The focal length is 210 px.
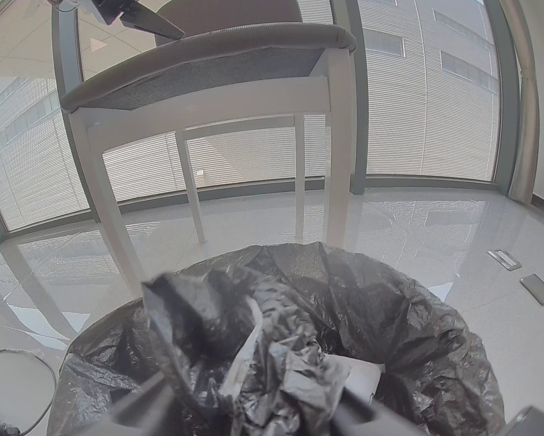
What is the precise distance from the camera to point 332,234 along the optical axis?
0.883 feet

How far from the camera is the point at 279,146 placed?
1.109 metres

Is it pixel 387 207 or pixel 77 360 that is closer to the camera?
pixel 77 360

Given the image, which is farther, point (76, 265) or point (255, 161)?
point (255, 161)

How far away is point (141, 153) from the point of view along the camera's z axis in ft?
3.363

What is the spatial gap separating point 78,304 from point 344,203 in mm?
704

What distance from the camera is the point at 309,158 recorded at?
1151mm

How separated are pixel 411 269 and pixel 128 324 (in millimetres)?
620

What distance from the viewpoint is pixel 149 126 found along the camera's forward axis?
0.208 meters

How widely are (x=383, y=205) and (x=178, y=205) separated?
1.057m

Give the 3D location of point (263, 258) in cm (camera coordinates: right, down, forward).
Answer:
(-0.7, 3.3, 16.7)

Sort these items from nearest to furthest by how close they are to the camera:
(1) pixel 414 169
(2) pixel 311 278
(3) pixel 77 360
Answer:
(3) pixel 77 360 < (2) pixel 311 278 < (1) pixel 414 169

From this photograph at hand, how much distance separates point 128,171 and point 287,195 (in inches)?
36.89

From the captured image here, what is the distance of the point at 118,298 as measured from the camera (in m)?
0.429

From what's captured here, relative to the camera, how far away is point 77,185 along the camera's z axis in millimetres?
937

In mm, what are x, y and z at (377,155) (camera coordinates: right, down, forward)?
(629, -380, 1169)

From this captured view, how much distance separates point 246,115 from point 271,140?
93.3 centimetres

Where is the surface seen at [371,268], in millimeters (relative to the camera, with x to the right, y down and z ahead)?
(71, 34, 138)

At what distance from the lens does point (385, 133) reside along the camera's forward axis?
112.8cm

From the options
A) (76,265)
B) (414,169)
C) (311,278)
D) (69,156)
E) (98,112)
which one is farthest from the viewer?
(414,169)

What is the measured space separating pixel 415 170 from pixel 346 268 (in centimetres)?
143.7

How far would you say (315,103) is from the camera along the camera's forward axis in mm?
211
